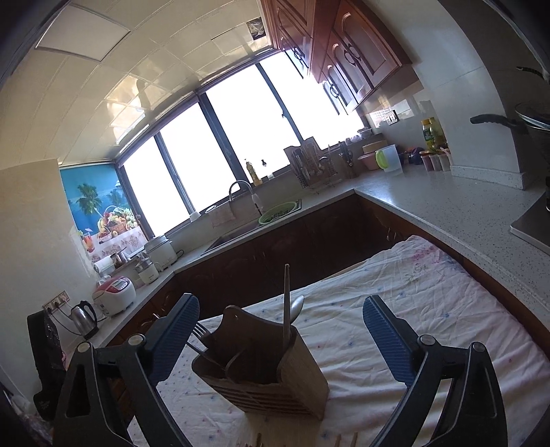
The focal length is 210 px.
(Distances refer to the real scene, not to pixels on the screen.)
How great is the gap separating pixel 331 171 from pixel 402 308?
1.37 m

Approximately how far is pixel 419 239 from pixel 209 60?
202.9 centimetres

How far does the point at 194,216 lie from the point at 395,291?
1989 mm

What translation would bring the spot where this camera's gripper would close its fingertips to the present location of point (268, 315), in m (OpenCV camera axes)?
(-0.030, 0.166, 0.386)

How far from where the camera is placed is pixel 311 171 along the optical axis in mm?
1518

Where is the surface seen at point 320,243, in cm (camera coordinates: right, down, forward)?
(26.0, 4.6, 131.8)

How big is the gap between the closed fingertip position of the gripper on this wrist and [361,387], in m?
0.23

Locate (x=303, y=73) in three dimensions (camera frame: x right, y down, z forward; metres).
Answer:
(0.194, -1.346, 1.365)

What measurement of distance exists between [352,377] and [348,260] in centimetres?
113.1

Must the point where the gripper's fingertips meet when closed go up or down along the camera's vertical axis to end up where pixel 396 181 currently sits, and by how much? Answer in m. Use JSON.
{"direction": "up", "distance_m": 0.306}

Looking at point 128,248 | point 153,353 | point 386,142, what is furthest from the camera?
point 128,248

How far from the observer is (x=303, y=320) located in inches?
17.22

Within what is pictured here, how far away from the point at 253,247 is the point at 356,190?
0.73 metres

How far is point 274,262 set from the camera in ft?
4.54

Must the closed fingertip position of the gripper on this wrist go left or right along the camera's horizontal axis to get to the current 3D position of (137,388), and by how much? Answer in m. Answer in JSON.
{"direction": "left", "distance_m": 0.044}

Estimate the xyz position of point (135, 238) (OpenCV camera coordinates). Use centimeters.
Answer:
(-161.9, 2.1, 199.0)

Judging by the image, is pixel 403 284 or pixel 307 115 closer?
pixel 403 284

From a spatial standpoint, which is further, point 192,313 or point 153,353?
point 192,313

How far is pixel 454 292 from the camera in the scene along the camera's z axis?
0.27 metres

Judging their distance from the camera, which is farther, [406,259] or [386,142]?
[386,142]

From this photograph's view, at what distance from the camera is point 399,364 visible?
64 millimetres

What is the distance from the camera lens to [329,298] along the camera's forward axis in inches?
18.41

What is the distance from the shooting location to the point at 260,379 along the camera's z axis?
22.0 centimetres

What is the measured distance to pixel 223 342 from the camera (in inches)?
10.70

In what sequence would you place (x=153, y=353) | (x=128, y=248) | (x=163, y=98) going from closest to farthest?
(x=153, y=353) < (x=163, y=98) < (x=128, y=248)

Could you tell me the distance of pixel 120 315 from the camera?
1.01m

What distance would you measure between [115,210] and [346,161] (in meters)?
2.35
